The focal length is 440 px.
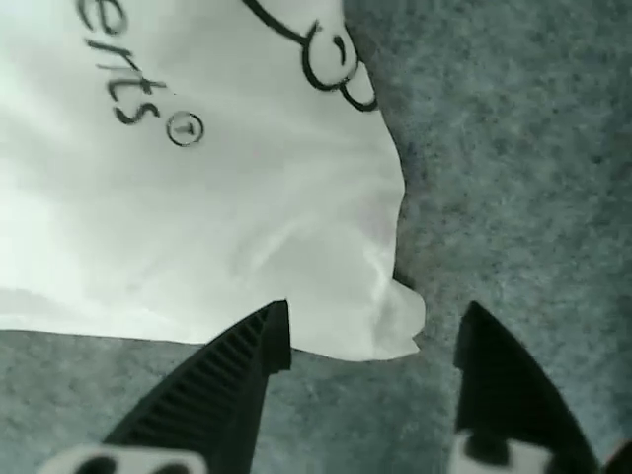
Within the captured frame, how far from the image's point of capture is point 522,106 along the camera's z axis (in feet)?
0.546

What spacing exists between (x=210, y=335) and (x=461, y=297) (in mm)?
109

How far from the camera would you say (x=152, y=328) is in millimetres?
197

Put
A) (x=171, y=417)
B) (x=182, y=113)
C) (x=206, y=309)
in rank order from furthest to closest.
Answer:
(x=206, y=309), (x=182, y=113), (x=171, y=417)

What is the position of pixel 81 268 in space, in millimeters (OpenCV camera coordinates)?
(-99, 13, 191)

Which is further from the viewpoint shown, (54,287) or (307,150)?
(54,287)

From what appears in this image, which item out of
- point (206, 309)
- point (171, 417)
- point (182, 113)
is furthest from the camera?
point (206, 309)

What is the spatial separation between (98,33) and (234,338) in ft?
0.430

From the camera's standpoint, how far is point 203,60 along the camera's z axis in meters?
0.168

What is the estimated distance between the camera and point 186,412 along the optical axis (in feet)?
0.289

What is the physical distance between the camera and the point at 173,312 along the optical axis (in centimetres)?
19.5

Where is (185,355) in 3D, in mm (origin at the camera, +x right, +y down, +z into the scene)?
(-58, 53, 200)

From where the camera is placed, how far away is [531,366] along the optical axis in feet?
0.316

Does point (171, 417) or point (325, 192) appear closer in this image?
point (171, 417)

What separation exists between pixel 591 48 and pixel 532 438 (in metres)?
0.145

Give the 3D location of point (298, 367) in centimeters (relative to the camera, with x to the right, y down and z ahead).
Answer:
(-0.7, 5.8, 19.8)

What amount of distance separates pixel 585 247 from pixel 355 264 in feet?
0.297

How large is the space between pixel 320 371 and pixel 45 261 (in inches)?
5.02

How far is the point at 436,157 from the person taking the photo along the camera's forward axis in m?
0.173

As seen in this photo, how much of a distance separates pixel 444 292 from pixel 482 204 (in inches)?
1.53

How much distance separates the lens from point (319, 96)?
0.169 m

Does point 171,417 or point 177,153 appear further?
point 177,153

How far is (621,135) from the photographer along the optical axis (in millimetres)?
166
